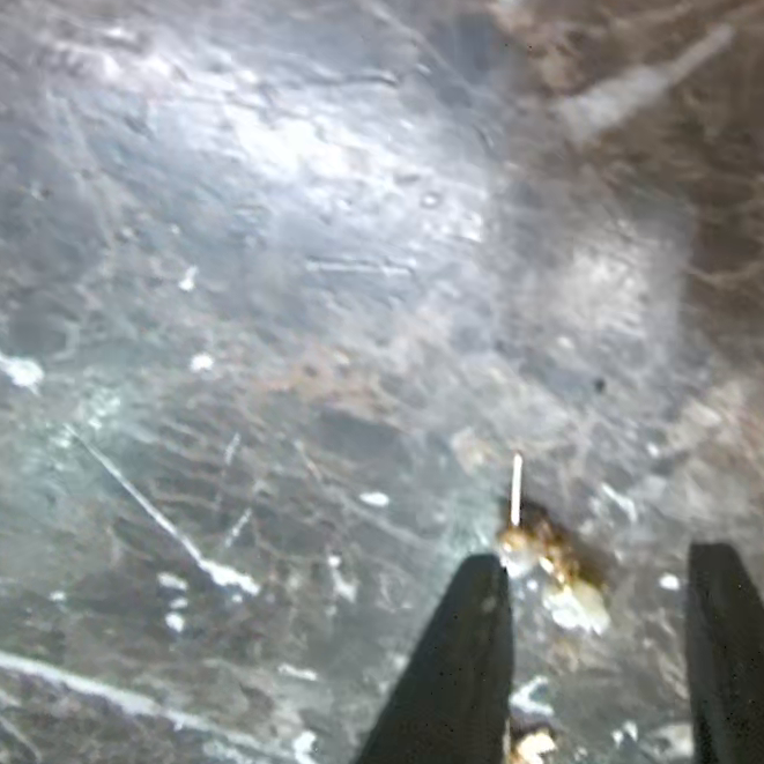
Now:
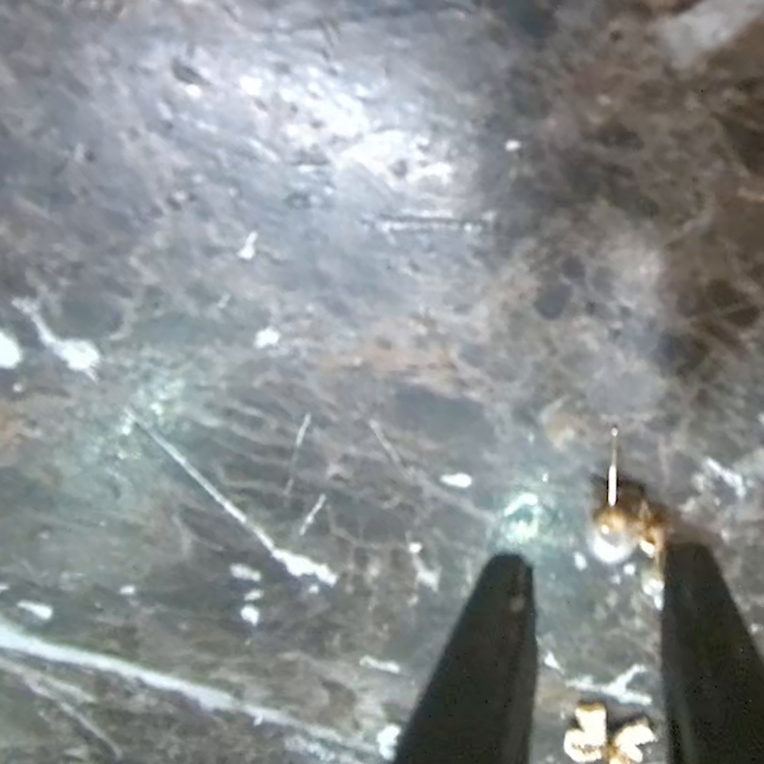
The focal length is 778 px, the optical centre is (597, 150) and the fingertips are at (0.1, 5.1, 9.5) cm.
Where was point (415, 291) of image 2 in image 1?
[339, 325]
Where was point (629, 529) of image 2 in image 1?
[530, 547]
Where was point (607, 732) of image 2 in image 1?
[511, 740]
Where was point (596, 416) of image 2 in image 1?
[503, 443]
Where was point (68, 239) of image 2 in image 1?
[21, 266]
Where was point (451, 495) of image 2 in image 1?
[368, 512]
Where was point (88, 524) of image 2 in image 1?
[23, 531]
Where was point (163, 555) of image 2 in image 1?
[94, 563]
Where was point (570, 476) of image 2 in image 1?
[478, 497]
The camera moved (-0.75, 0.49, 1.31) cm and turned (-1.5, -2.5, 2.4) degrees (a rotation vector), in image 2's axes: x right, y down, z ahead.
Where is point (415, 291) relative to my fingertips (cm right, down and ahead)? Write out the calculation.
In image 1: (339, 325)
Lens distortion: small
With the camera's turn undone = (339, 325) rotated by (1.5, 2.5, -2.4) degrees = (384, 311)
Parallax in x = 384 - 415 = -31 px
Pixels from centre = 384 - 597 = -213 px
Depth = (focal length · move right - pixels from centre · move ahead) / parallax = (778 · (-0.75) - (-213) · 1.31) / (-31) = (-583.5 - (-279.03)) / (-31) = -304.47 / (-31) = 9.8 cm
Right of the camera = (x - centre x) · depth / focal length = (415 - 597) · 9.8 / 778 = -2.3 cm
Down from the camera = (y - centre y) · depth / focal length = (291 - 150) · 9.8 / 778 = 1.8 cm
From the fingertips = (right, down, depth) - fingertips = (-2.3, 1.8, 9.8) - (0.1, 5.1, 9.5) = (-2.4, -3.3, 0.3) cm
Between the fingers? no
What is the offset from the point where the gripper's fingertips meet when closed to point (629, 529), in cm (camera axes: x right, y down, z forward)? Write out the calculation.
In image 1: (530, 547)
Lens distortion: small
With the camera's turn undone = (530, 547) rotated by (1.5, 2.5, -2.4) degrees = (581, 522)
Parallax in x = 581 - 629 = -48 px
Pixels from centre = 581 - 597 = -16 px
Depth = (focal length · move right - pixels from centre · move ahead) / parallax = (778 · (-0.75) - (-16) · 1.31) / (-48) = (-583.5 - (-20.96)) / (-48) = -562.54 / (-48) = 11.7 cm
Right of the camera ≈ 0.5 cm
Down from the camera ≈ 5.3 cm
From the fingertips = (right, down, depth) - fingertips = (0.5, 5.3, 11.7) - (0.1, 5.1, 9.5) = (0.4, 0.2, 2.2) cm
Between the fingers? no
